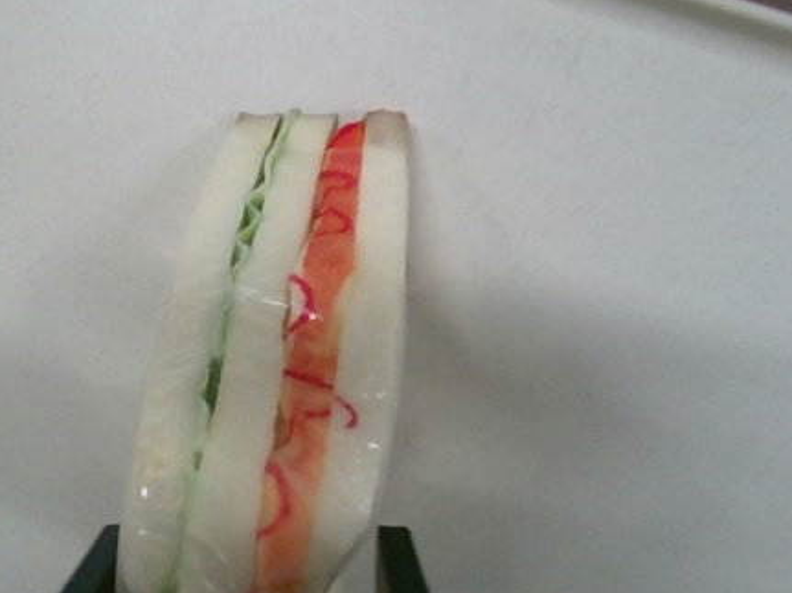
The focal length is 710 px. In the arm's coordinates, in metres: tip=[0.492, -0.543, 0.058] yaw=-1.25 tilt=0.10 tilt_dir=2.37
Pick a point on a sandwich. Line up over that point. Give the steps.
Sandwich: at (272, 412)
Where the gripper would land: (260, 556)
Gap right in the image ≈ 0.007 m
Gap up in the image ≈ 0.043 m
Image right, in the arm's axes = (cos(yaw), sin(yaw)) = (cos(-1.25), sin(-1.25)) = (0.315, -0.949)
Image up, in the arm's axes = (-sin(yaw), cos(yaw)) = (0.949, 0.315)
Move = gap right × image right + gap up × image up = 0.007 × (0.315, -0.949) + 0.043 × (0.949, 0.315) = (0.043, 0.007) m
New position = tip + move = (0.492, -0.543) + (0.043, 0.007) = (0.535, -0.536) m
Length of the move = √(0.043² + 0.007²) = 0.044 m
Lined up before moving (within 0.02 m)? 0.044 ≥ 0.02, so no
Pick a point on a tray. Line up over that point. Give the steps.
Tray: at (640, 246)
Where the gripper would land: (260, 556)
Gap right in the image ≈ 0.098 m
Gap up in the image ≈ 0.067 m
Image right, in the arm's axes = (cos(yaw), sin(yaw)) = (cos(-1.25), sin(-1.25)) = (0.315, -0.949)
Image up, in the arm's axes = (-sin(yaw), cos(yaw)) = (0.949, 0.315)
Move = gap right × image right + gap up × image up = 0.098 × (0.315, -0.949) + 0.067 × (0.949, 0.315) = (0.094, -0.072) m
New position = tip + move = (0.492, -0.543) + (0.094, -0.072) = (0.586, -0.615) m
Length of the move = √(0.094² + (-0.072)²) = 0.118 m
Lined up before moving (within 0.02 m)? 0.118 ≥ 0.02, so no
